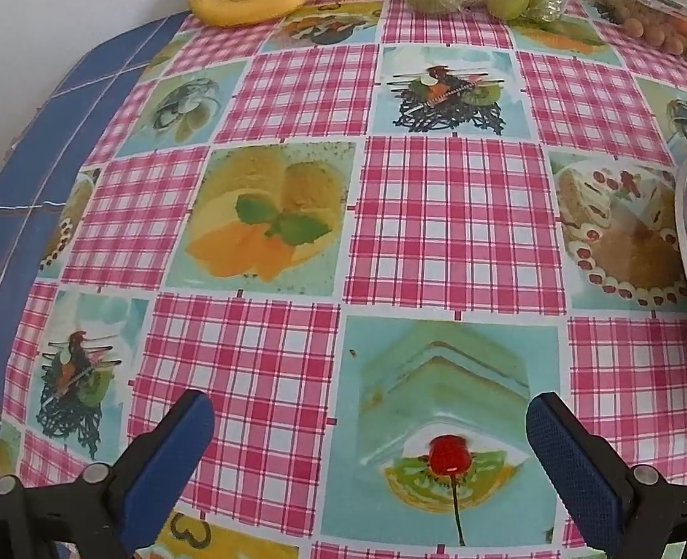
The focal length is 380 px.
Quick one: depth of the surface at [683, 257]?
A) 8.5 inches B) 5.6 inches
B) 5.6 inches
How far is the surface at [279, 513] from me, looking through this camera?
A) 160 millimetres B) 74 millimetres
A) 160 millimetres
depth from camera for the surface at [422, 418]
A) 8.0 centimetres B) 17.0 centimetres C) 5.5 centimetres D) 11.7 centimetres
B) 17.0 centimetres
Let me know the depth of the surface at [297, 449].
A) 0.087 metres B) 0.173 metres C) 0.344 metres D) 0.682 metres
B) 0.173 metres
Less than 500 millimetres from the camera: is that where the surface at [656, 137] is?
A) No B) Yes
B) Yes
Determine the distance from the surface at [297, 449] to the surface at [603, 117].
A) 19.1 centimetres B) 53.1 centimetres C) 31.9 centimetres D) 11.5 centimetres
C) 31.9 centimetres
